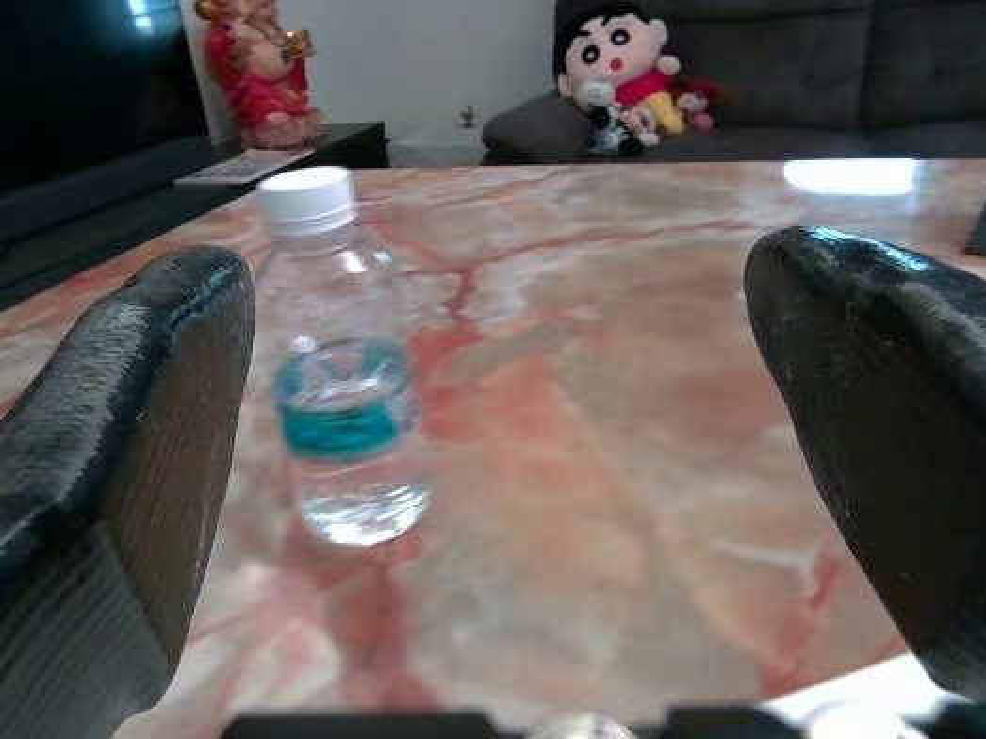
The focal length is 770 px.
What's the span of the bottle at (328, 293) along its longest direction?
0.137 m.
Any idea how wide the bottle at (328, 293) is?
0.046 m.
Say the depth of the bottle at (328, 293).
0.250 m.
